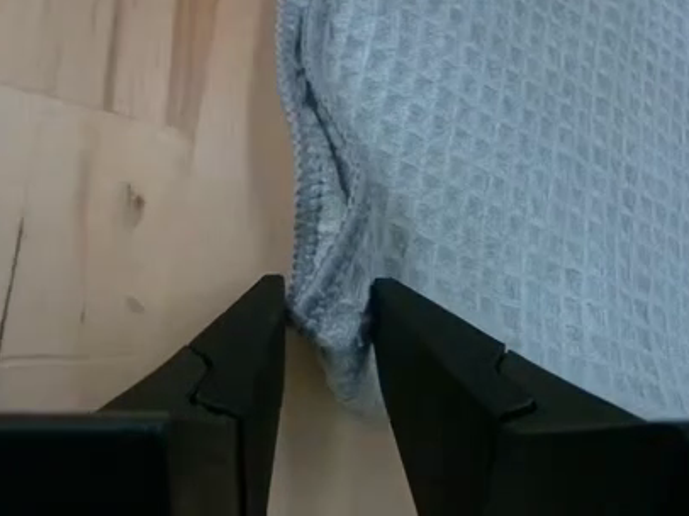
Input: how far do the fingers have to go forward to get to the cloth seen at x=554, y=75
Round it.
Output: 5 centimetres or so.
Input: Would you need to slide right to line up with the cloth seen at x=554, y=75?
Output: Yes.
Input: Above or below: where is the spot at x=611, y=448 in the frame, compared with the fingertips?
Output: In the frame, the spot at x=611, y=448 is below the fingertips.
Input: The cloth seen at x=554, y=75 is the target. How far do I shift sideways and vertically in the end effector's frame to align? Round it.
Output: The gripper should go 6 centimetres to the right and 4 centimetres up.
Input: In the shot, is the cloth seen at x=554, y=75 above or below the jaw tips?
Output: The cloth seen at x=554, y=75 appears above the jaw tips in the shot.
